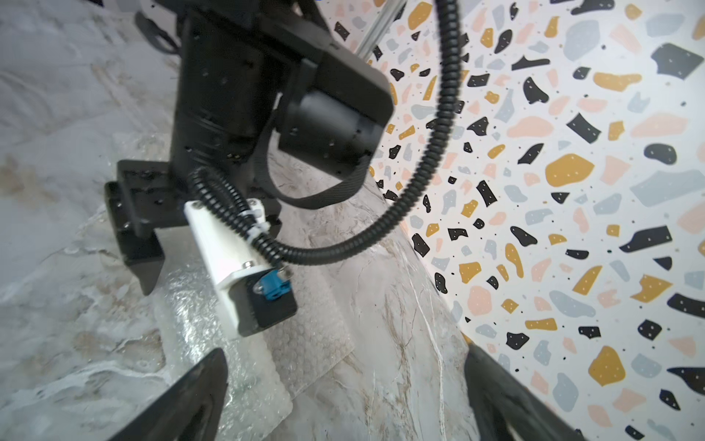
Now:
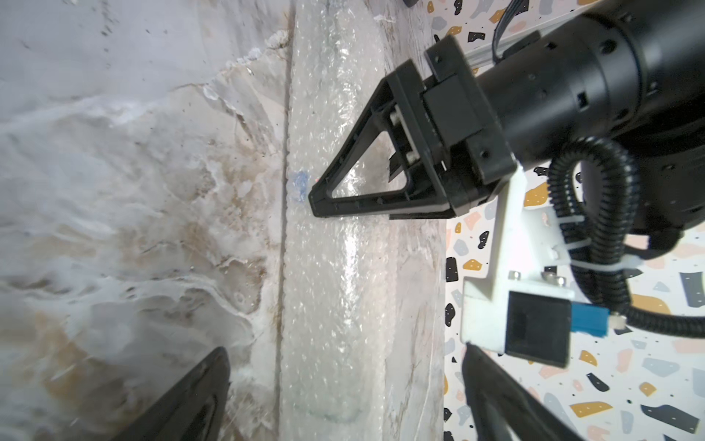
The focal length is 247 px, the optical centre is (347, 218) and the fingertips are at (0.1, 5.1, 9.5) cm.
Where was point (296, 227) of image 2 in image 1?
[174, 297]
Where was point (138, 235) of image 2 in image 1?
[37, 357]
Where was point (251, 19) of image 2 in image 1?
[93, 191]
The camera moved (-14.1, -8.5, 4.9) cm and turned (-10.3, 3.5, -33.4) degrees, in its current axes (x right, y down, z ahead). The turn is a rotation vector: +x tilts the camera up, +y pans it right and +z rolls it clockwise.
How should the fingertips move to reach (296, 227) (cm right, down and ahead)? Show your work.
Same point in image 1: (174, 297)
Lens distortion: small
Corrected for the turn = (174, 297) rotated by (10.3, -3.5, 33.4) degrees = (149, 140)
Parallax in x = 149 − 296 = -147 px
Pixels from centre = 149 − 347 = -198 px
Depth = (focal length × move right − pixels from centre × move ahead) ÷ parallax = (247 × (-14.1) − (-198) × 4.9) ÷ (-147) = (-3482.7 − (-970.2)) ÷ (-147) = -2512.5 ÷ (-147) = 17.1 cm
Right of the camera = (x − centre x) × depth ÷ focal length = (296 − 347) × 17.1 ÷ 247 = -3.5 cm
Down from the camera = (y − centre y) × depth ÷ focal length = (227 − 218) × 17.1 ÷ 247 = 0.6 cm
Offset = (right, down, depth) − fingertips = (-3.5, 0.6, 17.1) − (0.1, 5.1, 9.5) = (-3.6, -4.5, 7.6) cm
Between the fingers? no
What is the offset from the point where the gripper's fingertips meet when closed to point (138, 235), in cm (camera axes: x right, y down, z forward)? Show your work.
Same point in image 1: (37, 357)
Lens distortion: small
Corrected for the turn = (37, 357) rotated by (10.3, -3.5, 33.4) degrees = (-14, 111)
Parallax in x = -14 − 138 = -152 px
Pixels from centre = -14 − 347 = -361 px
Depth = (focal length × move right − pixels from centre × move ahead) ÷ parallax = (247 × (-14.1) − (-361) × 4.9) ÷ (-152) = (-3482.7 − (-1768.9)) ÷ (-152) = -1713.8 ÷ (-152) = 11.3 cm
Right of the camera = (x − centre x) × depth ÷ focal length = (138 − 347) × 11.3 ÷ 247 = -9.6 cm
Down from the camera = (y − centre y) × depth ÷ focal length = (235 − 218) × 11.3 ÷ 247 = 0.8 cm
Offset = (right, down, depth) − fingertips = (-9.6, 0.8, 11.3) − (0.1, 5.1, 9.5) = (-9.7, -4.3, 1.8) cm
Between the fingers? no
